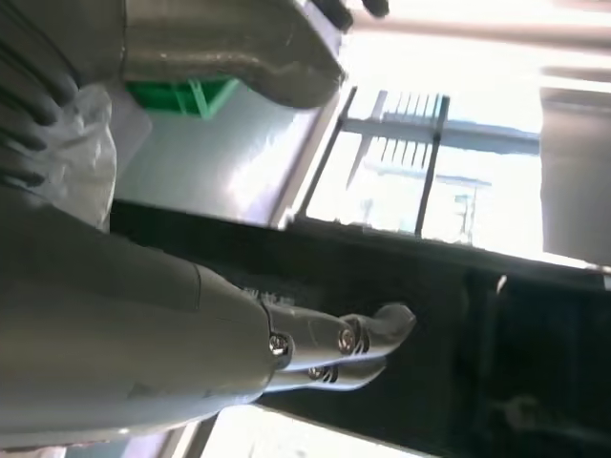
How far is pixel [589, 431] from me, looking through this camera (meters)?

around 0.206 meters

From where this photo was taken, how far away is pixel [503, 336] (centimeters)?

around 23.6 centimeters

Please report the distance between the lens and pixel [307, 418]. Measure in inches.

around 9.5 inches

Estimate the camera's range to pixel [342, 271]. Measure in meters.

around 0.280 meters

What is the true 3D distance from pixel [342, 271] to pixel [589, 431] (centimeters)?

around 16.2 centimeters

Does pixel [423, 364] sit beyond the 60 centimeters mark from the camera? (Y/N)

N

